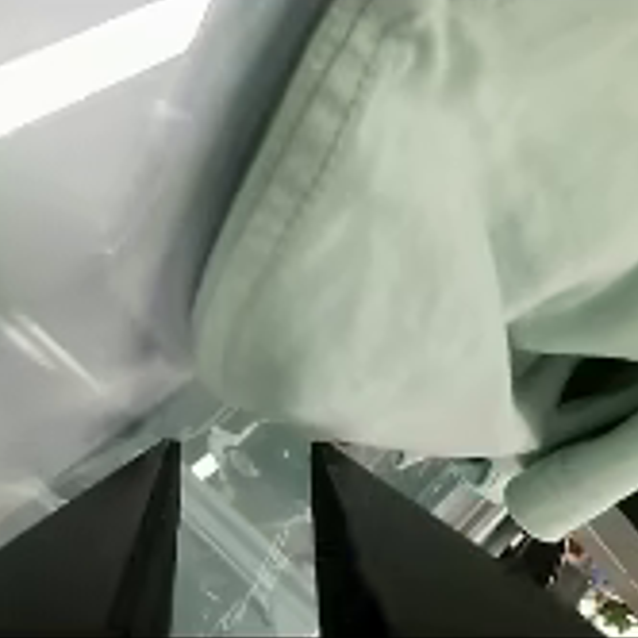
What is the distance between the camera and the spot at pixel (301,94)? 11.0 cm
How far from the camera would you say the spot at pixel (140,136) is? 10.6 cm
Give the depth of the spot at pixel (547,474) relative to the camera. 24.6 cm
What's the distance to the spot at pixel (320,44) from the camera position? 10.8 cm
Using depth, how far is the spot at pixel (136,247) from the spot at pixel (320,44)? 3.4 cm
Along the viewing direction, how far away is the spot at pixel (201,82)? 10.8 cm
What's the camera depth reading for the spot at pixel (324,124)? 11.0 cm
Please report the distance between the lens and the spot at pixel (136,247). 11.8 cm
